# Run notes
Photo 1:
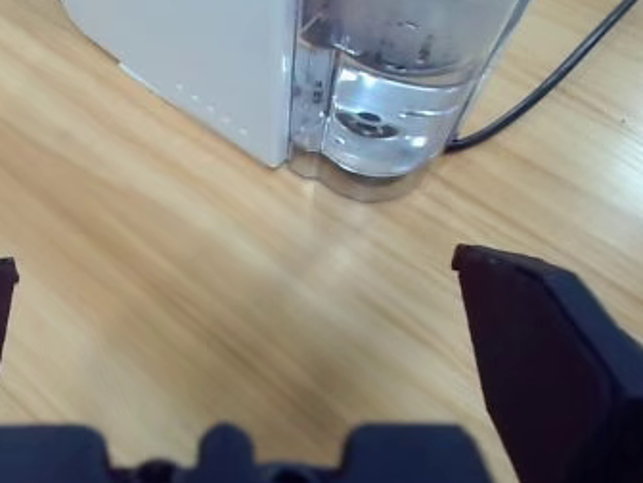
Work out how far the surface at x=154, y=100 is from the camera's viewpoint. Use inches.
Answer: It's 13.3 inches away.
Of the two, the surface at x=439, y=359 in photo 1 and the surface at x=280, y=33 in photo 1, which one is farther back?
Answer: I'd go with the surface at x=439, y=359 in photo 1.
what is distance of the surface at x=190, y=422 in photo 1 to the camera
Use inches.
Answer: I'd say 10.0 inches.
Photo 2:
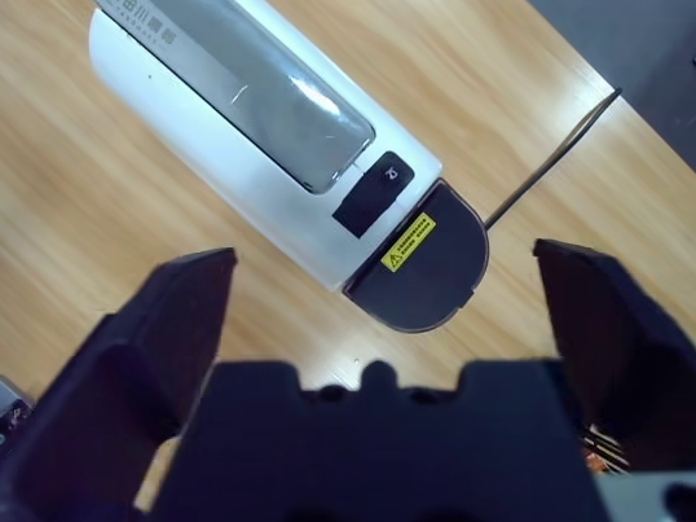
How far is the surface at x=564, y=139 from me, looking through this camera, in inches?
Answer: About 17.7 inches from the camera.
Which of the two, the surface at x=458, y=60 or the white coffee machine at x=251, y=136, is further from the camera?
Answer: The surface at x=458, y=60, it's more distant.
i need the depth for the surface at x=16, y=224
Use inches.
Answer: 15.6 inches, roughly.
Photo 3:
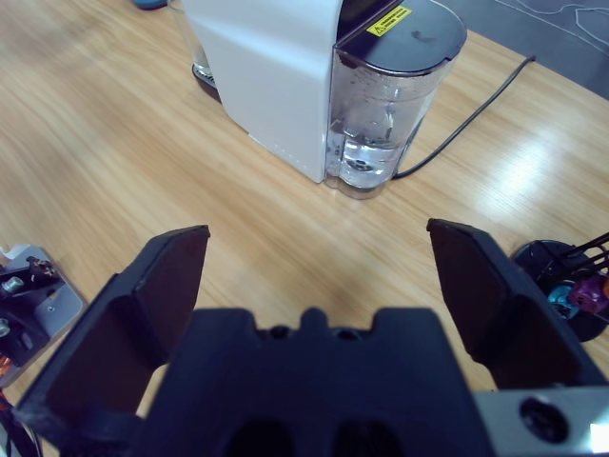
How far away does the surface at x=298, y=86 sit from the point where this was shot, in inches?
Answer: I'd estimate 9.7 inches.
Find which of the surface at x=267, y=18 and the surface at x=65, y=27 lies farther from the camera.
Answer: I'd go with the surface at x=65, y=27.
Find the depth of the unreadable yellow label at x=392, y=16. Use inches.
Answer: It's roughly 8.5 inches from the lens.
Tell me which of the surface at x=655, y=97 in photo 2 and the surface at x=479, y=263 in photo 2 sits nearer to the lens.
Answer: Should be the surface at x=479, y=263 in photo 2.
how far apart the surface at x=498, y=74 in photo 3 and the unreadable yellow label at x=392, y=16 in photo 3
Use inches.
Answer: 13.0 inches
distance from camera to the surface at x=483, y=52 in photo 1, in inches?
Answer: Close to 9.6 inches.
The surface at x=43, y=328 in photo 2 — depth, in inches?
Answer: 15.5 inches from the camera.
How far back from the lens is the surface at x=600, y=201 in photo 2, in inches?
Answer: It's about 17.6 inches away.
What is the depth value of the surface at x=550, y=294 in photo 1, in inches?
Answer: Maybe 3.8 inches.
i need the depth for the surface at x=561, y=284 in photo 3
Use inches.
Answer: Depth: 10.4 inches.
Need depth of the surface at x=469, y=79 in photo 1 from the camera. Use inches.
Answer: Maybe 10.1 inches.
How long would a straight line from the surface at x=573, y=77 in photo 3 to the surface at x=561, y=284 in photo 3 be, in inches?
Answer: They're about 78.4 inches apart.
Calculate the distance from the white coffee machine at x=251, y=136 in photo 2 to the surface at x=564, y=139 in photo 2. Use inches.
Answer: Around 15.9 inches.
